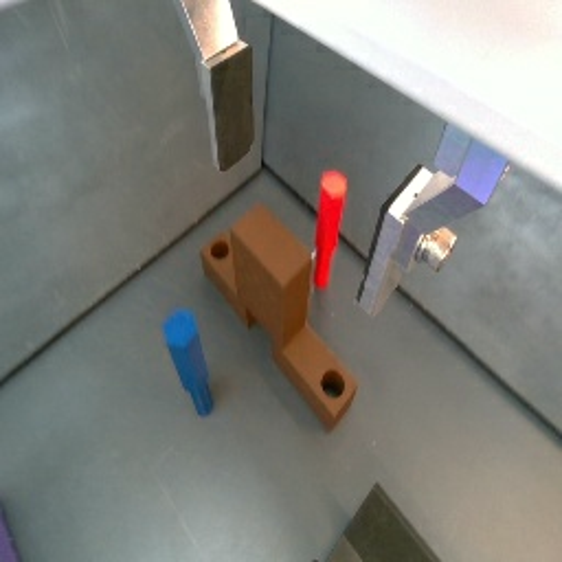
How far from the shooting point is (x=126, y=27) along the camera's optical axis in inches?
13.64

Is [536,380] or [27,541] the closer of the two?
[27,541]

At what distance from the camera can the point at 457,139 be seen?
3.60 inches

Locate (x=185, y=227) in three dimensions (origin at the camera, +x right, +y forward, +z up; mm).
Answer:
(-102, 395, 48)

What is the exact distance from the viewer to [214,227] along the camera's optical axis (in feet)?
1.32

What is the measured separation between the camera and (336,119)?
0.37m

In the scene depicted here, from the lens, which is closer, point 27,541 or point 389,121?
point 27,541

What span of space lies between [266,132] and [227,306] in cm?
19.1

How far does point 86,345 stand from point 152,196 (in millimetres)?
132

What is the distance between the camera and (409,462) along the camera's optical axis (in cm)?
28.3

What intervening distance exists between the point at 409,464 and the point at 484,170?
0.808ft

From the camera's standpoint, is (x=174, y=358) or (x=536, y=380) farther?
(x=536, y=380)

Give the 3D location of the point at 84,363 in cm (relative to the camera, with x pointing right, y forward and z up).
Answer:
(-17.9, 32.2, -5.7)

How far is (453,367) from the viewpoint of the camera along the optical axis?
0.32m

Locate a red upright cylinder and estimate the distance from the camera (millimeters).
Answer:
[330,227], 306 millimeters

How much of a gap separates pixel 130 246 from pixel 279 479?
0.23 m

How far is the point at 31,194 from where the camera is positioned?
1.024 ft

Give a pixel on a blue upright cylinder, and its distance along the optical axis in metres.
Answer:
(189, 363), 0.233 metres

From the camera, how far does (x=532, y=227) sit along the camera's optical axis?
27.2cm
